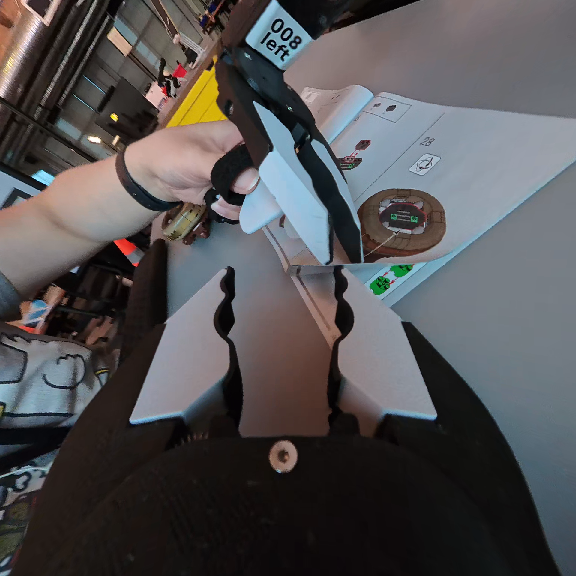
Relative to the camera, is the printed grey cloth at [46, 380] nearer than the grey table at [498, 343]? nope
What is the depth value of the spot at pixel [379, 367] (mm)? 74 mm from the camera.
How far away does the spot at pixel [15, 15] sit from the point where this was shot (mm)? The spot at pixel [15, 15] sits about 4018 mm away.
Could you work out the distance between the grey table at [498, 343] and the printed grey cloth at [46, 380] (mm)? Straight line: 436 mm.
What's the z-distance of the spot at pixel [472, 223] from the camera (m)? Close to 0.14 m.
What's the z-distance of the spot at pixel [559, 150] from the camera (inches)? Around 5 in.
